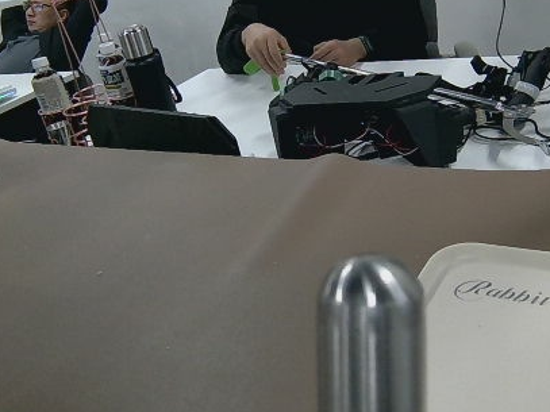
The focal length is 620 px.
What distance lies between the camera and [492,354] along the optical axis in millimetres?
444

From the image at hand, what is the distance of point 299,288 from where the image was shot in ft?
1.886

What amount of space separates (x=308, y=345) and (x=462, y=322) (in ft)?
0.399

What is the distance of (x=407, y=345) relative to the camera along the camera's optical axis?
0.109 m

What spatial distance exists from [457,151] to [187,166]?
0.402 m

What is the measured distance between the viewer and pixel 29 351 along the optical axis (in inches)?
23.49

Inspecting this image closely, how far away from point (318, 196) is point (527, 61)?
19.98 inches

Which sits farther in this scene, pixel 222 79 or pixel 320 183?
pixel 222 79

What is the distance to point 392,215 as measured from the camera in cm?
64.5

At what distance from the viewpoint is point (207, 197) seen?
0.791 meters

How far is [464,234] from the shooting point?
22.86 inches

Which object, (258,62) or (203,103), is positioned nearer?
(258,62)

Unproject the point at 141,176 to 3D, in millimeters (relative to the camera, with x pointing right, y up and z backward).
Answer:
(-190, 43, -906)

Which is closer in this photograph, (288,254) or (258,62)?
(288,254)

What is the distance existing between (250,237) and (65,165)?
473 millimetres

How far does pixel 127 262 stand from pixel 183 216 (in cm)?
9.5

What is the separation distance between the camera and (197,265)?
0.653m

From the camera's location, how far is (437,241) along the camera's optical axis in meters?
0.584

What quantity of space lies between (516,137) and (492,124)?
0.070 m

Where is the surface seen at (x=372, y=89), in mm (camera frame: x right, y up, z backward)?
(149, 179, -944)

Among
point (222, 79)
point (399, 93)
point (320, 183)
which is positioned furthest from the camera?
point (222, 79)

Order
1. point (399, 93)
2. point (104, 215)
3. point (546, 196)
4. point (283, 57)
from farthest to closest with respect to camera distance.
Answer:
point (283, 57) → point (399, 93) → point (104, 215) → point (546, 196)

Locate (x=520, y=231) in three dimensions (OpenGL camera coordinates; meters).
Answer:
(0.225, -0.024, -0.562)
